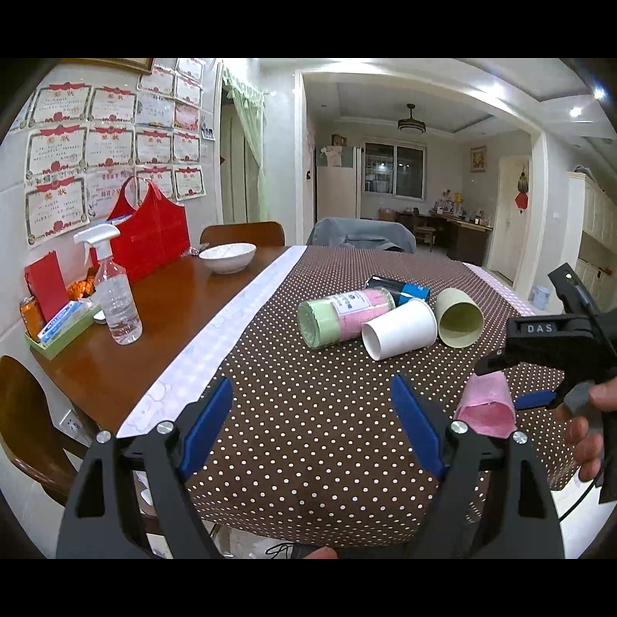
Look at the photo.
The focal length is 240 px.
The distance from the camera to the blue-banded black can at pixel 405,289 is 14.3 inches.
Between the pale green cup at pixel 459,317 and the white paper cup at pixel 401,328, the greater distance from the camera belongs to the pale green cup.
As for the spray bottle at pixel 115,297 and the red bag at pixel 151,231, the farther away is the red bag.
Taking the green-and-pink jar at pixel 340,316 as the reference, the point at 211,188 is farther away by 38.3 inches.
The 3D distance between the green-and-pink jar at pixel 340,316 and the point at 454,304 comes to 6.8 inches.
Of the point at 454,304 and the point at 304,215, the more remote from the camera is the point at 304,215.
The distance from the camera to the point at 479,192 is 124.1 inches.
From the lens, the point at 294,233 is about 94.9 inches away.
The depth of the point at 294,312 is 16.6 inches.
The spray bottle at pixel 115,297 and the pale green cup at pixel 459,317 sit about 23.1 inches from each other.
